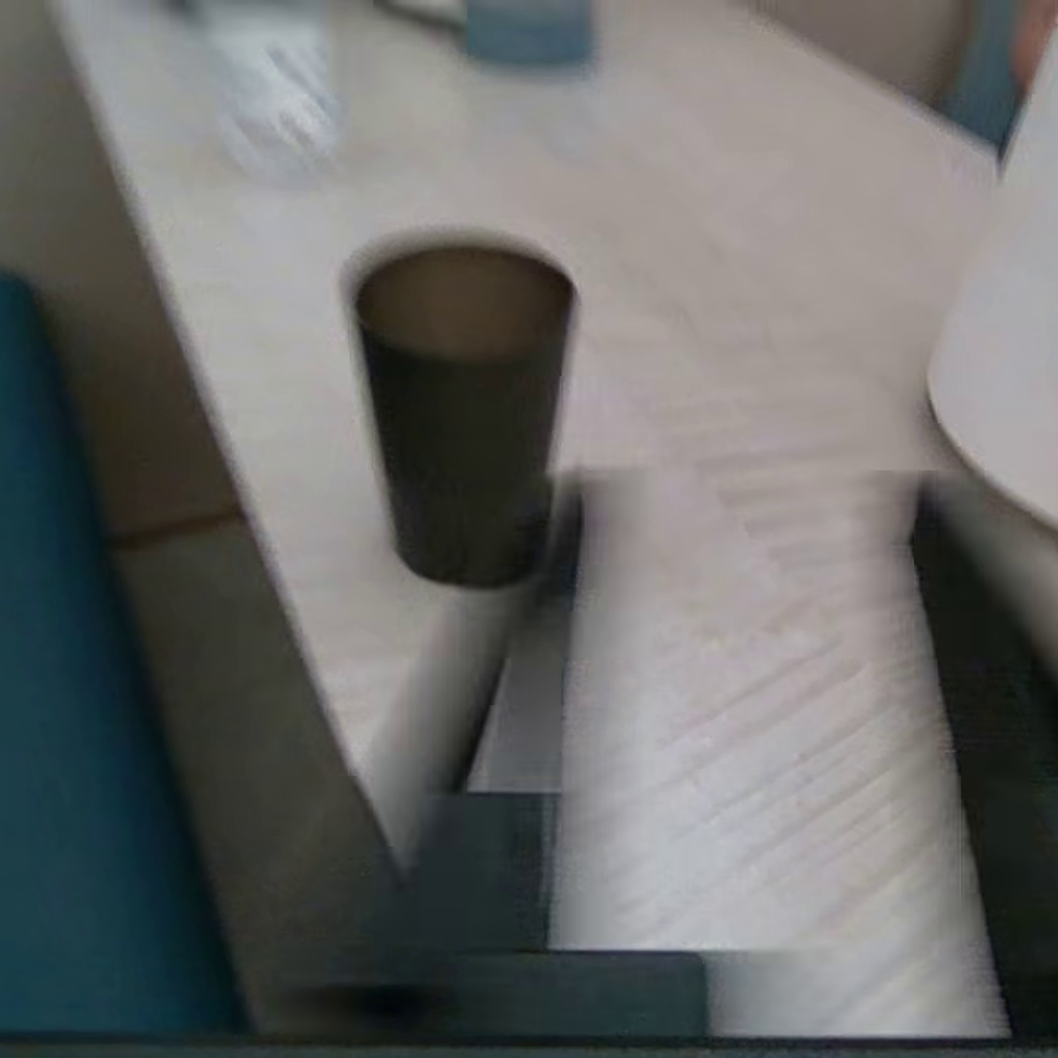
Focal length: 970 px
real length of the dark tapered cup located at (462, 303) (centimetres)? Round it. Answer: 13cm
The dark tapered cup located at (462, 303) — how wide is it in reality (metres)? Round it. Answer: 0.06m
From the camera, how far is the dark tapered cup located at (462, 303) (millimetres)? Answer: 351mm
